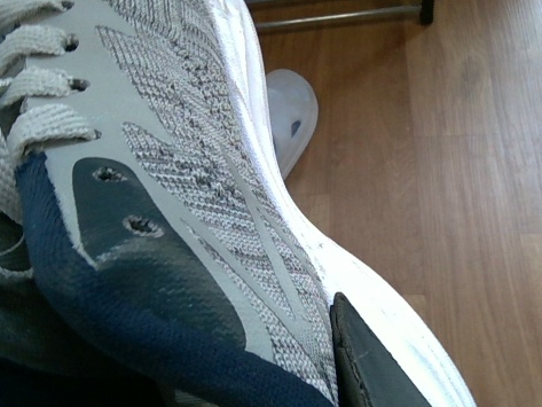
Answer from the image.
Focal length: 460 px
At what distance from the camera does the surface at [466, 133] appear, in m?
0.597m
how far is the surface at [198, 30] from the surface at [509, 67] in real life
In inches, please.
24.8in
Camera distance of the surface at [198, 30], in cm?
12.2cm
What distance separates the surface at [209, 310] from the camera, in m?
0.062m
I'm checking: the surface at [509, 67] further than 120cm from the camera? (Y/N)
N
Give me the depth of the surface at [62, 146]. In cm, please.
7.3cm
